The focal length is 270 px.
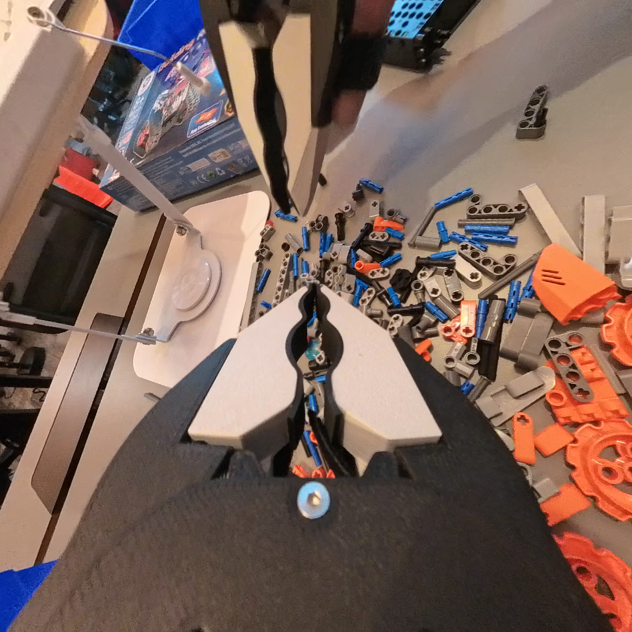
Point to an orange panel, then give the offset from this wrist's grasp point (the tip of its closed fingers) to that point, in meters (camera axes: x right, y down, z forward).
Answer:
(571, 283), offset (0.122, 0.000, -0.025)

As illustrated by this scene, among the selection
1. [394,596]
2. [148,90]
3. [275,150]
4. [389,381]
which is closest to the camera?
[394,596]

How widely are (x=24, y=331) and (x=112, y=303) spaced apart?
145.66 inches

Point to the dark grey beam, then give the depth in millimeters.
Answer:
(532, 113), 170 millimeters

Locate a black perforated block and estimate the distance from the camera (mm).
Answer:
[420,34], 212 mm

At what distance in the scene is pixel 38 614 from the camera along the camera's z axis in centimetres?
4.0

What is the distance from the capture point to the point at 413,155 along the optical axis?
21.3 centimetres

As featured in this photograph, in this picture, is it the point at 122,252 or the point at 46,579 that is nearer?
the point at 46,579

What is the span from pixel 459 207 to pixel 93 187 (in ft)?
11.35

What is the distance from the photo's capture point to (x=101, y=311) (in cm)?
41.8

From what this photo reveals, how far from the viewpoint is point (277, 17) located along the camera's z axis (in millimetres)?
139

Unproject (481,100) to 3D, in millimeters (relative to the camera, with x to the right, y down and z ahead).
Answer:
(123, -159, 196)

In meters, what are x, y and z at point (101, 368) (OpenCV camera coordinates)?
(-0.298, 0.073, 0.368)

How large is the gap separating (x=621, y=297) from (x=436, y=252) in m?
0.09

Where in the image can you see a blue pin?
[285, 215]

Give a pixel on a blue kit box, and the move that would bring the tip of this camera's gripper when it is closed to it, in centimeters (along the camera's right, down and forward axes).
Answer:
(177,137), offset (-15.8, -18.9, 15.1)

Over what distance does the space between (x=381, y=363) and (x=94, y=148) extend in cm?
28.0

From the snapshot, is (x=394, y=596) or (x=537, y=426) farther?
(x=537, y=426)

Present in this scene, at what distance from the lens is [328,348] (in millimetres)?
108

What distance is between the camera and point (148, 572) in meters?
0.04

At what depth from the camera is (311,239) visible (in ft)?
0.79

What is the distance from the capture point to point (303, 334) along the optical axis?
0.344ft
